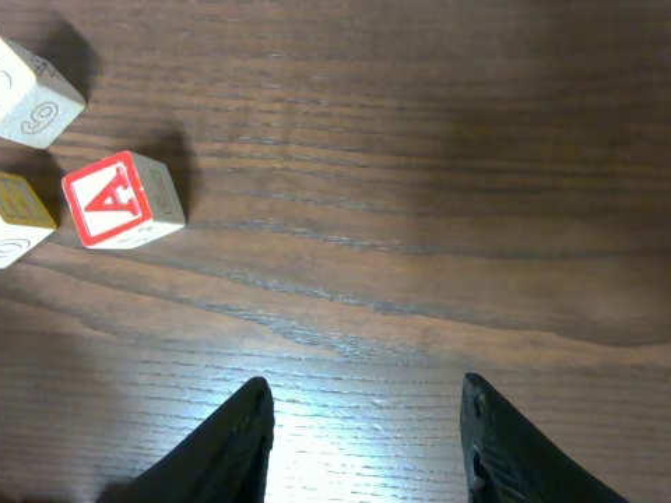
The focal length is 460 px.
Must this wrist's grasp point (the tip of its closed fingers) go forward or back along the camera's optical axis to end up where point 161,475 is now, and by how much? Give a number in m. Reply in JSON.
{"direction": "back", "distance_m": 0.036}

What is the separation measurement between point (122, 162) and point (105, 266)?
0.056 m

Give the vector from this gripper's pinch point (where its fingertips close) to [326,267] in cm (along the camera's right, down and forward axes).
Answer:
(-0.8, -2.8, 10.1)

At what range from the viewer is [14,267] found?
0.212m

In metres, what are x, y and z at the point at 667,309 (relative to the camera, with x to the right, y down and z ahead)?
(0.137, 0.024, 0.179)

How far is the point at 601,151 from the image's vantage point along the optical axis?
18.3cm

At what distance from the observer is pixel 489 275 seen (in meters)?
0.188

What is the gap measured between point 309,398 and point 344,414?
0.016 m

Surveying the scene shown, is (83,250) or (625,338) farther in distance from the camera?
(83,250)

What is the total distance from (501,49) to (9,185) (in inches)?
8.50

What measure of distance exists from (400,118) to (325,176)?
41mm

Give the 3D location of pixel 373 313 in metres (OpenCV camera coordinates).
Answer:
(0.017, 0.026, 0.193)

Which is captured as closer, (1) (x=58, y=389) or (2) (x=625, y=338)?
(2) (x=625, y=338)

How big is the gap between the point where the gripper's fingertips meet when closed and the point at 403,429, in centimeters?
10.8

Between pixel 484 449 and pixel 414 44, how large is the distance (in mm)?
169

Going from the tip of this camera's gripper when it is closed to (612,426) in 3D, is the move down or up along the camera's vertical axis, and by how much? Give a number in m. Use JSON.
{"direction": "down", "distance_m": 0.038}

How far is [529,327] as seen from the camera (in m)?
0.186

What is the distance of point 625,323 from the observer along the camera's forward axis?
181 millimetres

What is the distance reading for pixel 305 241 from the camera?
7.75 inches

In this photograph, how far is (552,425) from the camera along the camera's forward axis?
0.604 ft

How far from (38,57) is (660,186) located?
0.271 meters

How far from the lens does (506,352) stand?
7.35 inches

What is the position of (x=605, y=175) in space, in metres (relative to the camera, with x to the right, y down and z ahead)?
(0.113, -0.032, 0.182)

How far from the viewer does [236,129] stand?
20.1 centimetres
